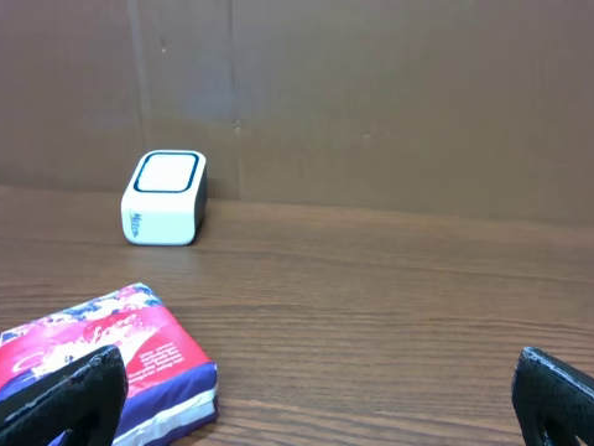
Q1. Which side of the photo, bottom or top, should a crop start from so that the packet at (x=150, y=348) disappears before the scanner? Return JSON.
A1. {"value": "bottom"}

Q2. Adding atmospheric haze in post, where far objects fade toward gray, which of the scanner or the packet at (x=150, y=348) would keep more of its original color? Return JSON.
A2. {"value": "the packet"}

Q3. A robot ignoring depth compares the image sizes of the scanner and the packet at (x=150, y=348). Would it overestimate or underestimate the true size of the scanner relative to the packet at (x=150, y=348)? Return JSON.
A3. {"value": "underestimate"}

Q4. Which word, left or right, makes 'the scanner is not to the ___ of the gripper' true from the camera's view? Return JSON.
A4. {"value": "right"}

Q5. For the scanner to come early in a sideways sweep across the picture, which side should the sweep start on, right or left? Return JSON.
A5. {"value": "left"}

